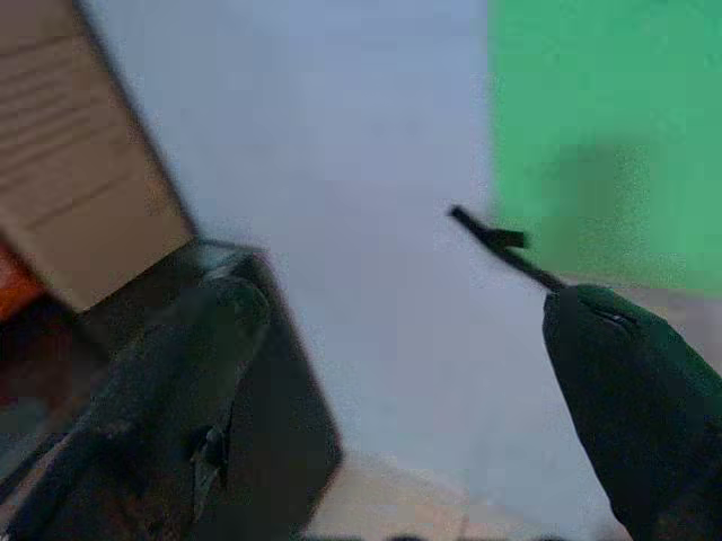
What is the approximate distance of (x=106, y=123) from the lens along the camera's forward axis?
21.83 inches

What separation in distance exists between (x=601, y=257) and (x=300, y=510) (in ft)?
2.12

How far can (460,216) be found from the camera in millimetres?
441

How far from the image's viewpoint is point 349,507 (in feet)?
2.74

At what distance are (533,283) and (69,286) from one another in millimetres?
541

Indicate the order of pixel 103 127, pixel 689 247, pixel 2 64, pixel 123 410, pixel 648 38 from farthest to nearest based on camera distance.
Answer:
pixel 103 127 → pixel 2 64 → pixel 689 247 → pixel 648 38 → pixel 123 410

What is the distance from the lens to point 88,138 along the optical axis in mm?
543

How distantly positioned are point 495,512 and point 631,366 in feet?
2.75

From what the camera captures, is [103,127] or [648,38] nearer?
[648,38]

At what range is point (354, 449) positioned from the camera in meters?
0.91

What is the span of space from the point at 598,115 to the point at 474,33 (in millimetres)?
106

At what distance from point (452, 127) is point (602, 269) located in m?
0.18

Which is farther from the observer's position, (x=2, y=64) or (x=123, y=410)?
(x=2, y=64)

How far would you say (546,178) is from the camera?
14.68 inches

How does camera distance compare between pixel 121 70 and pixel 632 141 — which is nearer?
pixel 632 141

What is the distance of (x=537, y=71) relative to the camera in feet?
1.07

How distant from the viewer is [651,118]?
12.20 inches

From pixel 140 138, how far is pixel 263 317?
0.58 m

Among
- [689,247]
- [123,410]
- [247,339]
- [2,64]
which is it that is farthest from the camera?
[2,64]

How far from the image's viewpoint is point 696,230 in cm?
33.9

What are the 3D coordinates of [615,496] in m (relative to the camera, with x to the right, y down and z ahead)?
(0.040, 0.037, 0.074)

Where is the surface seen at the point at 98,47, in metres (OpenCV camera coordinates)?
(-0.325, -0.267, 0.552)

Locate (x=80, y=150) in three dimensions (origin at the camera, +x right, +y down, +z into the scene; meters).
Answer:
(-0.339, -0.140, 0.540)
